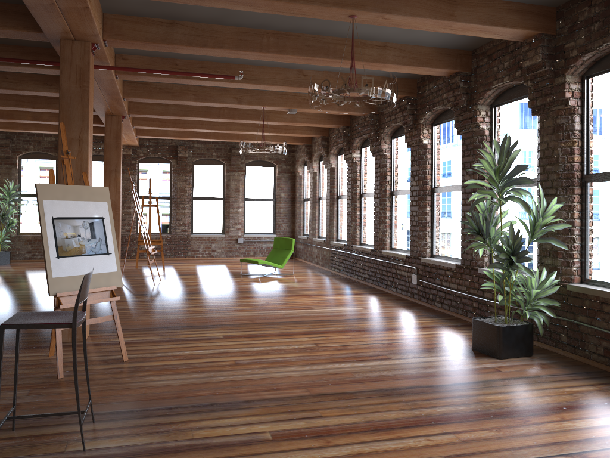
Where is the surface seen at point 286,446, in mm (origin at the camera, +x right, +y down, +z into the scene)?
(-108, 1388, 3034)

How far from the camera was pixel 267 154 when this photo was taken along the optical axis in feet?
30.7

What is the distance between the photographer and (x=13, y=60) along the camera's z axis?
5.99 meters

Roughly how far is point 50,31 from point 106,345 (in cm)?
313

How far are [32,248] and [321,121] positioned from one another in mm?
8459

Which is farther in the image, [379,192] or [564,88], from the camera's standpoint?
[379,192]

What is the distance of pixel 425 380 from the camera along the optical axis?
4253mm

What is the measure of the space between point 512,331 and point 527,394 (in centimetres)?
104

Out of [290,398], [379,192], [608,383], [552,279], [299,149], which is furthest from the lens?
[299,149]

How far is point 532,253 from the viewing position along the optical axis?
580cm

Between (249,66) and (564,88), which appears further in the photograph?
(249,66)

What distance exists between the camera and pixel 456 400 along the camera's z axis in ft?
12.5

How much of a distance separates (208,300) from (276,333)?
2433mm

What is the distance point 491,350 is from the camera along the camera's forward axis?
4974mm

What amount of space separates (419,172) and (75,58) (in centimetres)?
496

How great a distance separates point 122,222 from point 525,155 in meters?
11.2

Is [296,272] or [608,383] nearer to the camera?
[608,383]

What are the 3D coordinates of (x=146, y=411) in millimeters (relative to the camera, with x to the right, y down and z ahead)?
(-1062, 1385, 3542)

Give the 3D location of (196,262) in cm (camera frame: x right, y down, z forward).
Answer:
(-286, 152, 1398)

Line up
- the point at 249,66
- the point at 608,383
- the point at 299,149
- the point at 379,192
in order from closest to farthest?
1. the point at 608,383
2. the point at 249,66
3. the point at 379,192
4. the point at 299,149

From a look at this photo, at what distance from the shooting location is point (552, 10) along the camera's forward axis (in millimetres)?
5188

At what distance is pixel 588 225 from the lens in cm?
504

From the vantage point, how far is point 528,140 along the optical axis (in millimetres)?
5925
